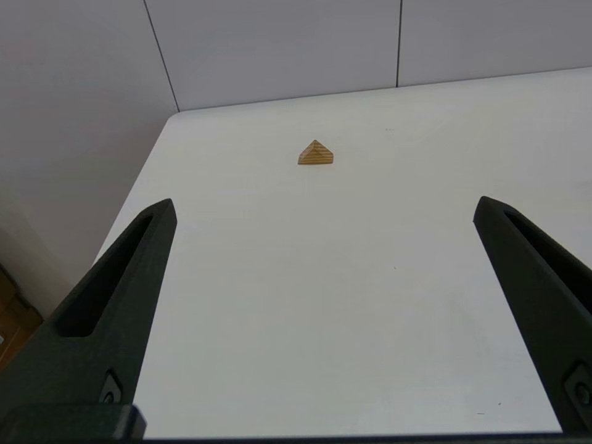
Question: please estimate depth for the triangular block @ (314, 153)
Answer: The estimated depth of the triangular block @ (314, 153) from the camera is 54.6 centimeters.

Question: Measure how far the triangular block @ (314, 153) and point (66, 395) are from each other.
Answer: The triangular block @ (314, 153) and point (66, 395) are 50.1 centimeters apart.

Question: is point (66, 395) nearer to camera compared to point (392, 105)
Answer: Yes.

